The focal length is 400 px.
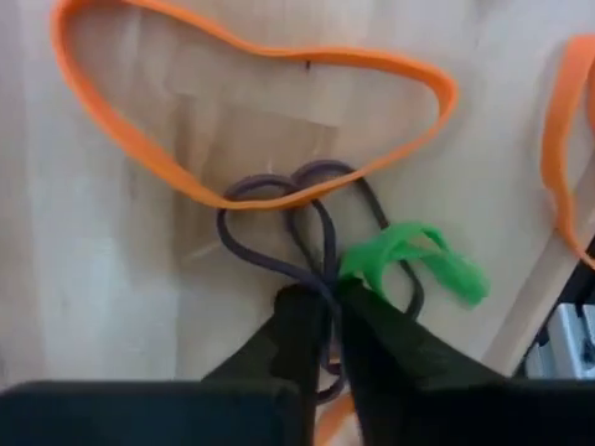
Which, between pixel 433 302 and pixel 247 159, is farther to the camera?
pixel 433 302

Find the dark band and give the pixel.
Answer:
(290, 223)

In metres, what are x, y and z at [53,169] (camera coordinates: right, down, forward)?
(-0.048, -0.011, 0.078)

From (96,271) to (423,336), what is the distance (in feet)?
0.23

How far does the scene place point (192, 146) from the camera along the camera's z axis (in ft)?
0.27

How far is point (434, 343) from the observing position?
0.07 metres

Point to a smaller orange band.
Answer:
[590,149]

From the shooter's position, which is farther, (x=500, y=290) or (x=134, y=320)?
(x=500, y=290)

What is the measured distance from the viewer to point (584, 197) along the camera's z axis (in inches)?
4.71

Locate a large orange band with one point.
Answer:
(253, 99)

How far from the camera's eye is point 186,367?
0.11 metres

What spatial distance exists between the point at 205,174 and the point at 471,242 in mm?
78

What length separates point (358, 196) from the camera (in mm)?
99

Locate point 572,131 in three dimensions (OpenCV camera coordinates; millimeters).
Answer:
(74, -24, 108)

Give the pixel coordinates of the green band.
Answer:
(413, 254)

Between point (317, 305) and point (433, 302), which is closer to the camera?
point (317, 305)

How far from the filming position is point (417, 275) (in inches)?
4.52

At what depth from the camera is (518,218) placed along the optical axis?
117 mm

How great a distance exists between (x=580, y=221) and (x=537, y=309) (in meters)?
0.03

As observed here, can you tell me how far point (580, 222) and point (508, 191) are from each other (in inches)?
1.26

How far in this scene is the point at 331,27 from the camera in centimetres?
8.0
